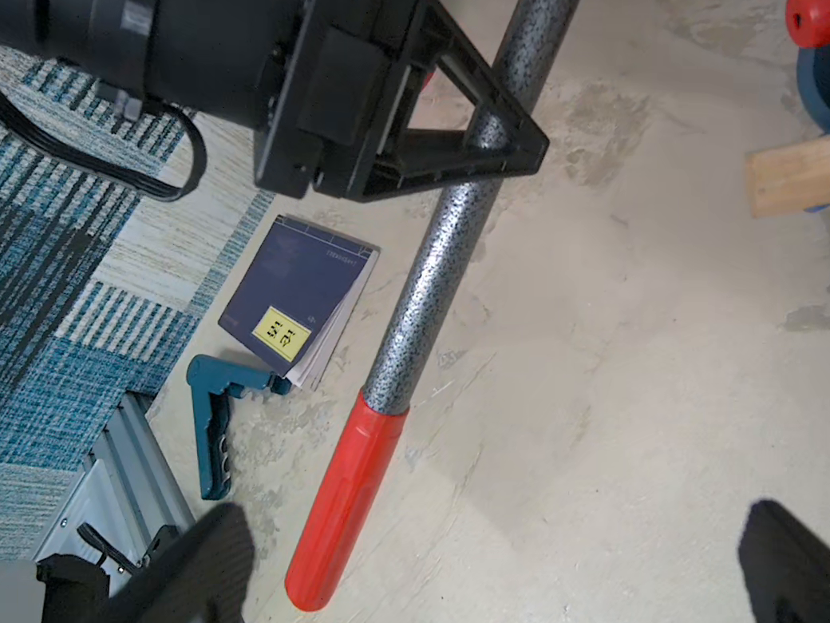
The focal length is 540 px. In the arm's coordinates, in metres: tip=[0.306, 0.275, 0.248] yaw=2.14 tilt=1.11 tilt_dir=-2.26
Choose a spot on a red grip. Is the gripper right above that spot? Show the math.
Red grip: pixel (368, 443)
Going straight down, the gripper lands at: (748, 580)
Error right in the picture ≈ -0.130 m
Error up in the picture ≈ 0.047 m
Picture right, in the arm's axes = (cos(yaw), sin(yaw)) = (cos(2.14), sin(2.14)) = (-0.539, 0.842)
Picture up, in the arm's axes = (-sin(yaw), cos(yaw)) = (-0.842, -0.539)
Move = error right × picture right + error up × picture up = -0.130 × (-0.539, 0.842) + 0.047 × (-0.842, -0.539) = (0.030, -0.135) m
Goal = tip + move = (0.306, 0.275) + (0.030, -0.135) = (0.336, 0.140) m
Distance to move = √(0.030² + (-0.135)²) = 0.138 m
Lined up (within 0.02 m)? 0.138 ≥ 0.02, so no
